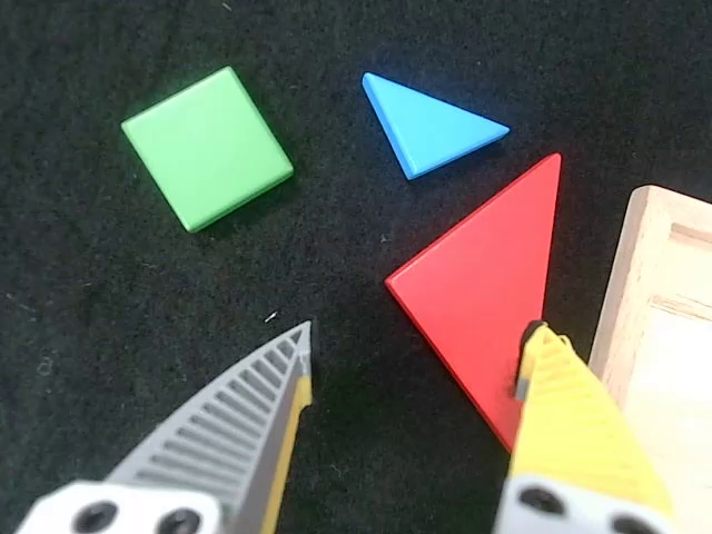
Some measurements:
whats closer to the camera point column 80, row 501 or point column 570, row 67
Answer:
point column 80, row 501
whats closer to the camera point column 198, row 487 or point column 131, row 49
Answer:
point column 198, row 487
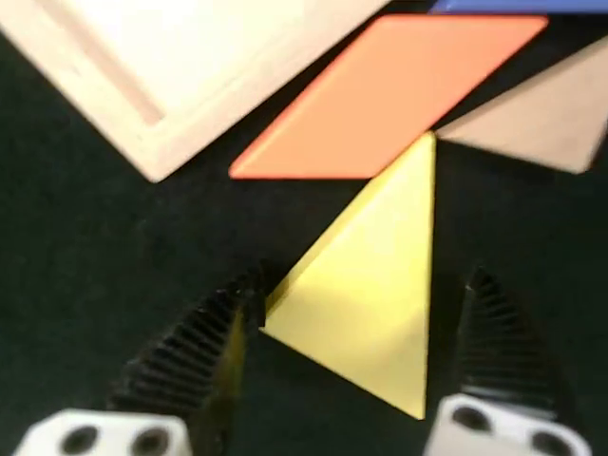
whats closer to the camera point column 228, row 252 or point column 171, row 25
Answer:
point column 171, row 25
